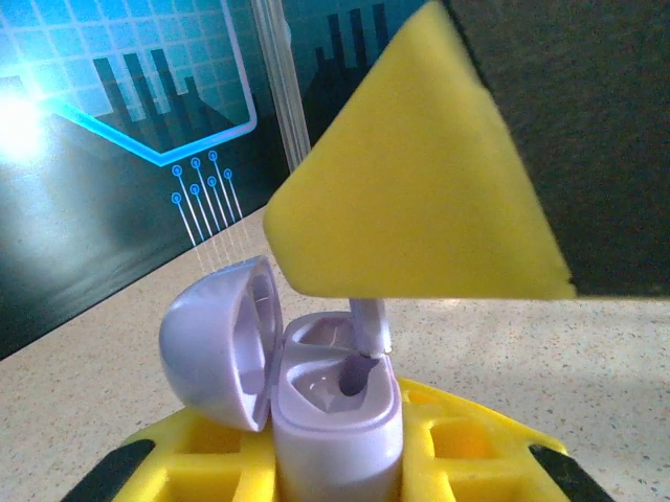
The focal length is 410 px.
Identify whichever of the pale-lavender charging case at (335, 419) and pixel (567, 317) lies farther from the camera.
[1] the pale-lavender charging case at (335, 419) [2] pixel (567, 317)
2
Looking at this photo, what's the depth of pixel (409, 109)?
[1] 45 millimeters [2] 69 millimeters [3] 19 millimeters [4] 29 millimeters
1
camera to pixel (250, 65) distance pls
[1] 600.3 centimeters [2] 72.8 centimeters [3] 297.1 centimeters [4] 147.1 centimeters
2
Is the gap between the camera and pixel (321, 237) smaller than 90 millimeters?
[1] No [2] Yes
2
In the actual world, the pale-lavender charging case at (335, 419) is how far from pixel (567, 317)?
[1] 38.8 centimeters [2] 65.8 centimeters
1
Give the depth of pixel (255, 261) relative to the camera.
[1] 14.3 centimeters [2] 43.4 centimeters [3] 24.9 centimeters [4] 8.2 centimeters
4
